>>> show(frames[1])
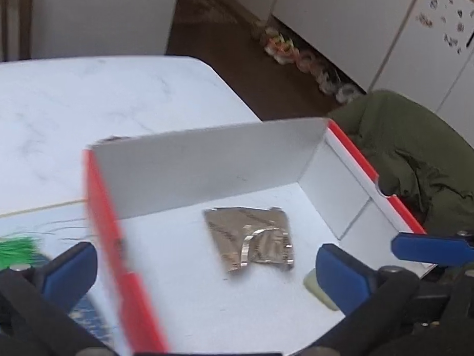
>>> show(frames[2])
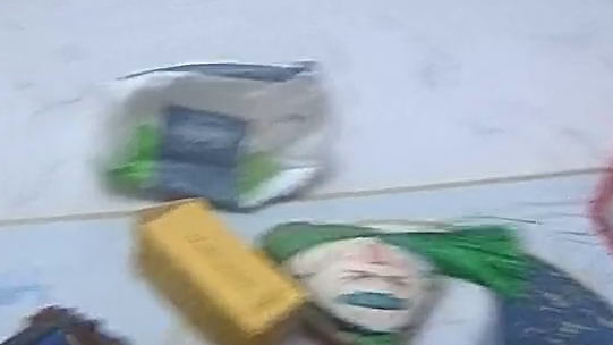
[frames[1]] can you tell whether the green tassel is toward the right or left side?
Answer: Left.
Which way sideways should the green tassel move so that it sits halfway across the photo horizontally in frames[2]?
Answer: Left.
